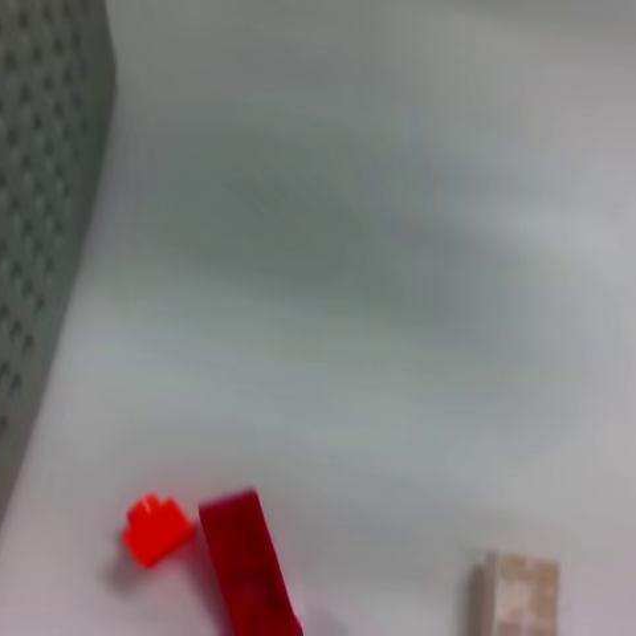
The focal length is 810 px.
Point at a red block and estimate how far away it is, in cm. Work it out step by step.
Position in the image: (244, 557)
Endpoints: (218, 581), (277, 562)
Size in pixels = √((277 − 218)² + (581 − 562)²) = 62 px
Actual size ≈ 1.5 cm
Depth = focal length × actual size / size in pixels = 810 × 1.5 / 62 = 19.6 cm
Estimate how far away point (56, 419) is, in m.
0.22
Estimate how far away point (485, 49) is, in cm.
25.5
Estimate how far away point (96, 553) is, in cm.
20.9
